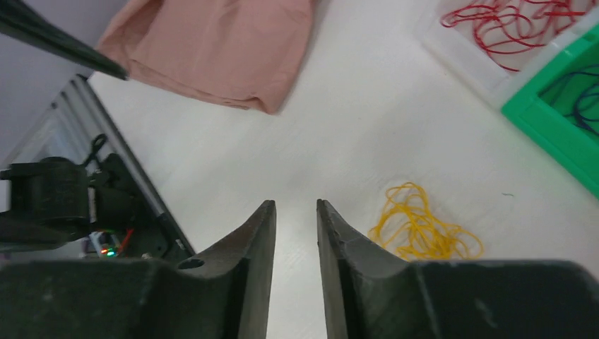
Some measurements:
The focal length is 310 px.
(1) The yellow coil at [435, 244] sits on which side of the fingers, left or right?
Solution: Right
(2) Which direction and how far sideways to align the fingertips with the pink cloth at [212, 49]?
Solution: Left: 12.2 centimeters
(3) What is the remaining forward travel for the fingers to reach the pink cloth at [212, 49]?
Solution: 33.2 centimeters
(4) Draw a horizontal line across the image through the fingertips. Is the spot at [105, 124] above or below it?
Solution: Above
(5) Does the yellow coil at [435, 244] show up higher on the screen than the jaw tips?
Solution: No
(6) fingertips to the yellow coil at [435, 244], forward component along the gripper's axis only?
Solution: 5.1 centimeters
